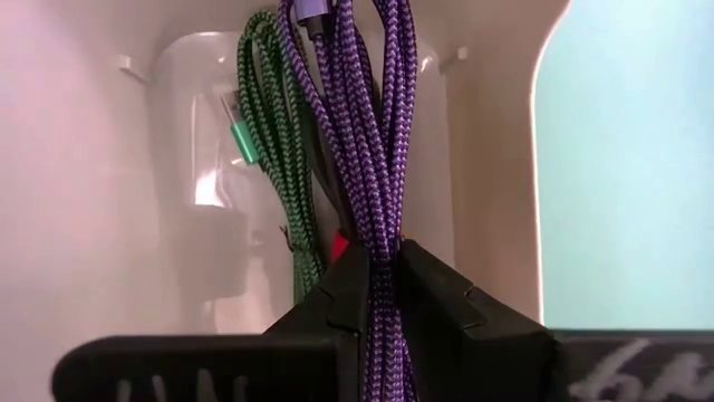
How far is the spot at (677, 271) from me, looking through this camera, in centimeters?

17.6

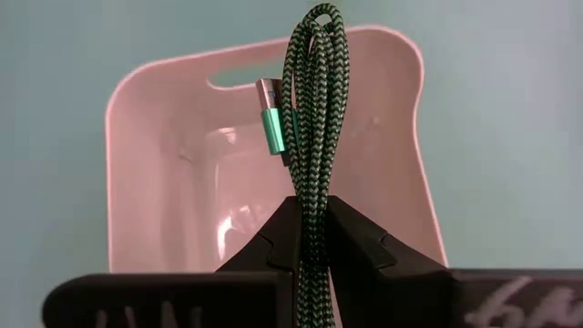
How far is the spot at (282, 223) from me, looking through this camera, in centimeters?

8.1

